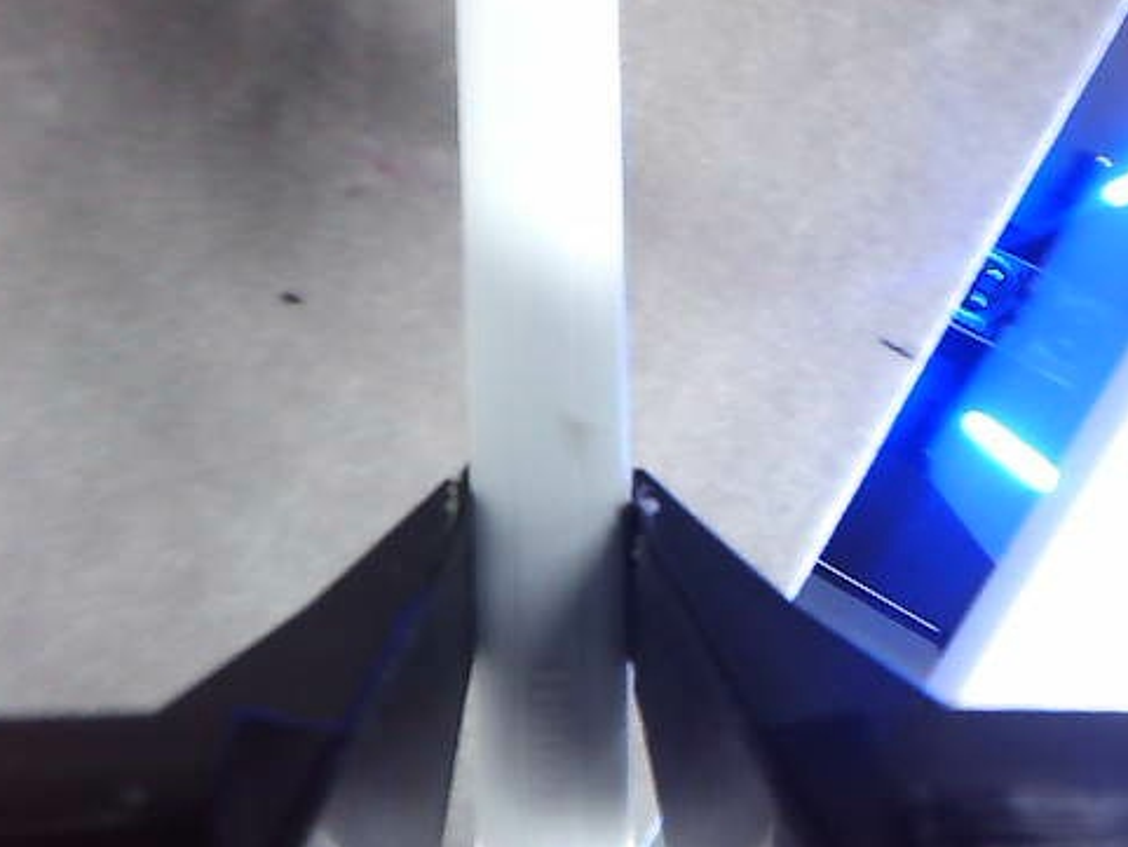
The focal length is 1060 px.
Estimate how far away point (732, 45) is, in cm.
27.5
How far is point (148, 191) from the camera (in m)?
0.29
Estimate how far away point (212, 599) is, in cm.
29.2
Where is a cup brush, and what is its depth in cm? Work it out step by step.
Location: (535, 198)
Opposite edges: (466, 292), (625, 289)
Size in pixels = √((625 - 466)² + (292 - 289)²) = 159 px
True size ≈ 1.7 cm
Depth = focal length × true size / size in pixels = 1060 × 1.7 / 159 = 11.3 cm
